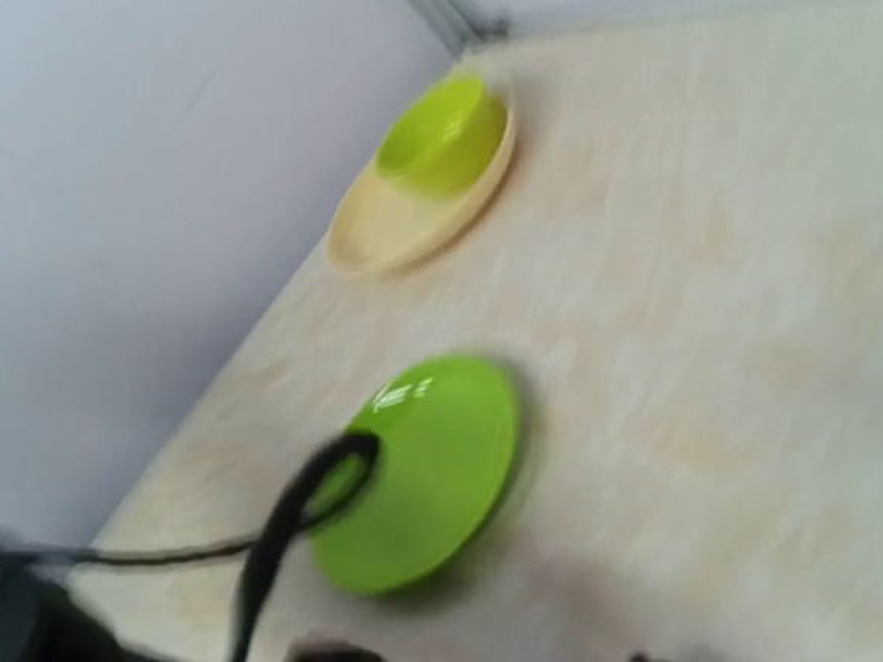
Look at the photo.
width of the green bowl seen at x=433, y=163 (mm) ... 103
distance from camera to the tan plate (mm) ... 687
